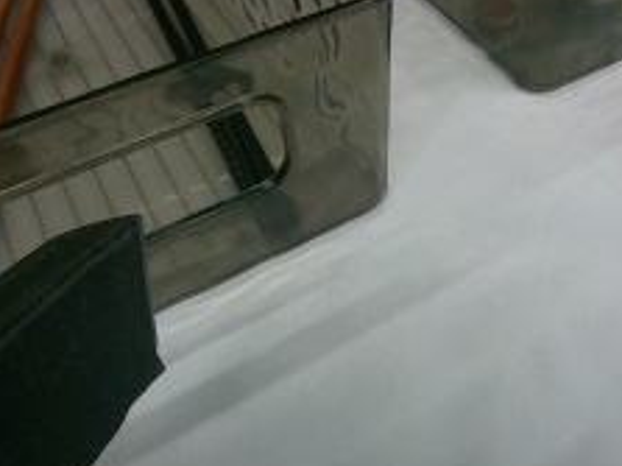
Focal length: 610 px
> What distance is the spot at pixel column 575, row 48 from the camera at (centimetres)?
20.9 cm
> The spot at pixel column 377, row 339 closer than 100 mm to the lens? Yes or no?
No
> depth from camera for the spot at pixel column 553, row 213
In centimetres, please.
18.8 cm
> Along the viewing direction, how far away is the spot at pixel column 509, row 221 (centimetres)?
18.8 cm
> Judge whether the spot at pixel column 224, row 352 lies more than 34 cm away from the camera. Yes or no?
No
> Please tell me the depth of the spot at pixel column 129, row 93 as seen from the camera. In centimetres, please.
12.2 cm
